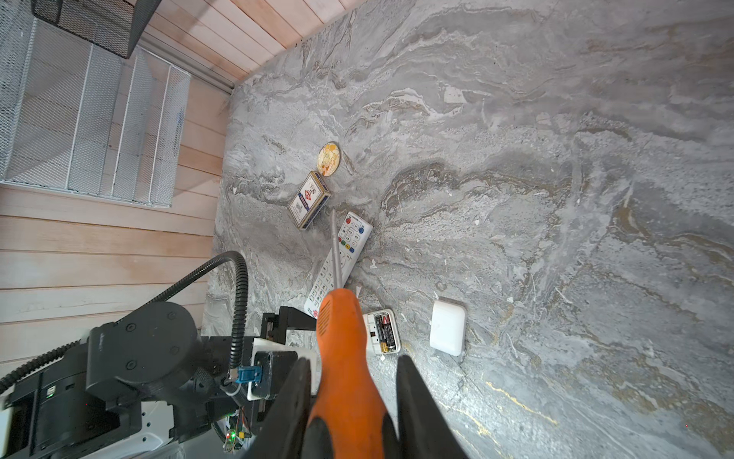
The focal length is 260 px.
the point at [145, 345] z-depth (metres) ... 0.200
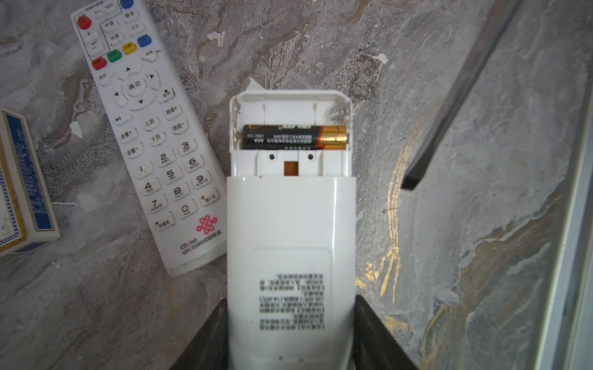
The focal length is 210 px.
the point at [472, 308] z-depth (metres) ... 0.133
